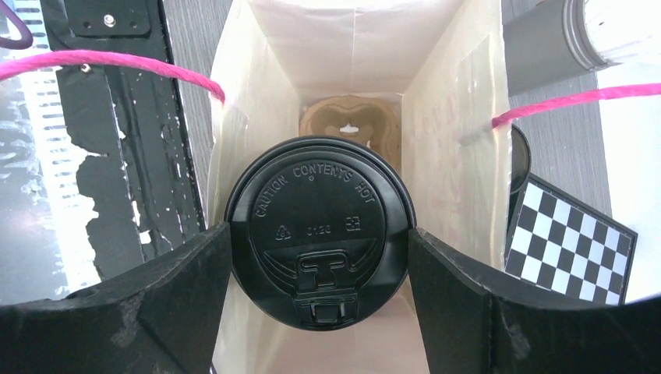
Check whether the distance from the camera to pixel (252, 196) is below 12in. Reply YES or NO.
YES

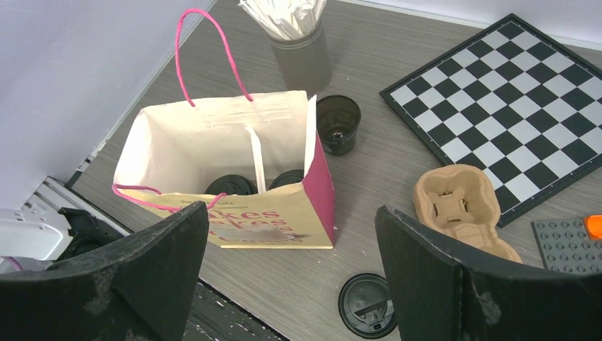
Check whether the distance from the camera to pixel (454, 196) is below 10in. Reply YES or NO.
NO

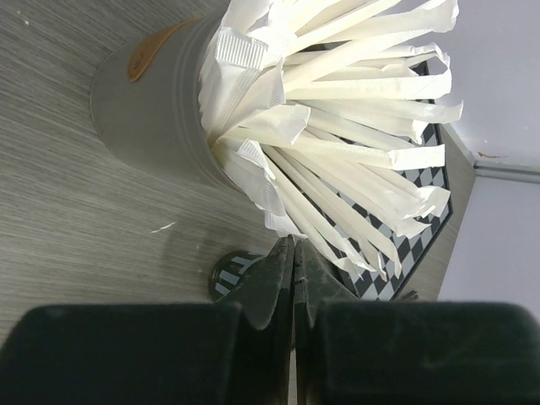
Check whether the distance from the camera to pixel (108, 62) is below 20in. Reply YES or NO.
YES

